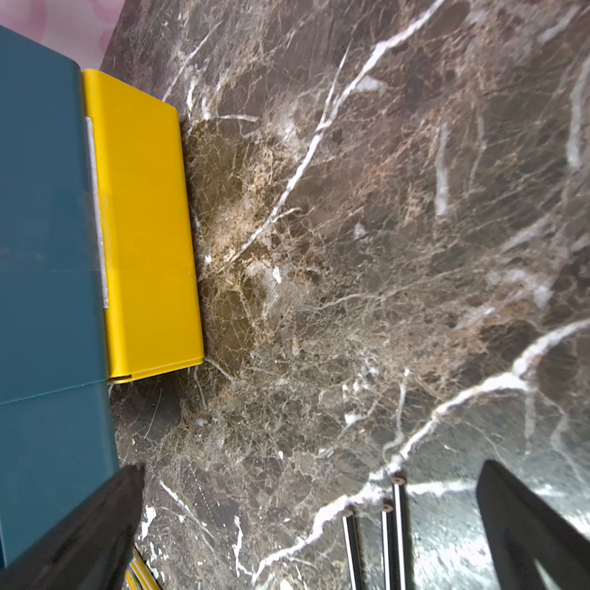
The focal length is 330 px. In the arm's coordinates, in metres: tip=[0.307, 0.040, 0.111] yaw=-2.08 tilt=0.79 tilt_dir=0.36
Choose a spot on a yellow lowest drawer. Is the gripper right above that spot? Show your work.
Yellow lowest drawer: at (151, 296)
Going straight down, the gripper lands at: (422, 401)
Error right in the image: about -0.173 m
Error up in the image: about 0.051 m
Image right, in the arm's axes = (cos(yaw), sin(yaw)) = (cos(-2.08), sin(-2.08)) = (-0.487, -0.873)
Image up, in the arm's axes = (-sin(yaw), cos(yaw)) = (0.873, -0.487)
Move = error right * image right + error up * image up = -0.173 * (-0.487, -0.873) + 0.051 * (0.873, -0.487) = (0.129, 0.126) m
Target = tip + move = (0.307, 0.040) + (0.129, 0.126) = (0.436, 0.166) m
Length of the move = sqrt(0.129^2 + 0.126^2) = 0.180 m
Lined up (within 0.02 m)? 0.180 >= 0.02, so no
